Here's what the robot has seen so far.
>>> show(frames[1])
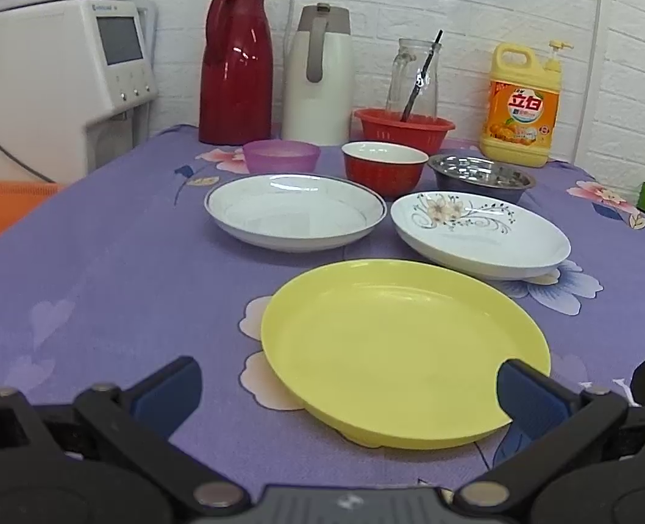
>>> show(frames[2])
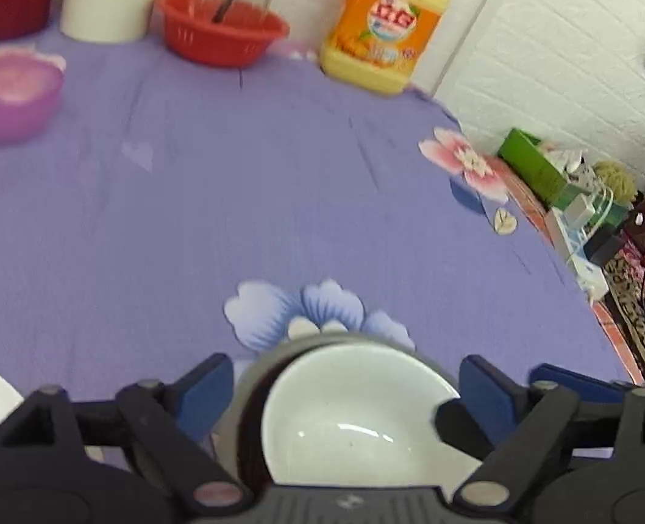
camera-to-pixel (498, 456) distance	6.8 centimetres
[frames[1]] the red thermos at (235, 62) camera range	72.6 centimetres
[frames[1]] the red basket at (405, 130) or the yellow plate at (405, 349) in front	the yellow plate
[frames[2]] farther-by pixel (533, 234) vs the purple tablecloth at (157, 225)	19.0 centimetres
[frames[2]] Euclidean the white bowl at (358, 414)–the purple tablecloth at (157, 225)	18.6 centimetres
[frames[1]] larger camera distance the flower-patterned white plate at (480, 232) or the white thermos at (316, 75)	the white thermos
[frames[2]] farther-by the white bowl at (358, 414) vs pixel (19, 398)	8.7 centimetres
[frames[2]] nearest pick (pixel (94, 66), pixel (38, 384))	pixel (38, 384)
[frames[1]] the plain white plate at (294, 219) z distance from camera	45.5 centimetres
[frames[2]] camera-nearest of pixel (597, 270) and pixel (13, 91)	pixel (13, 91)
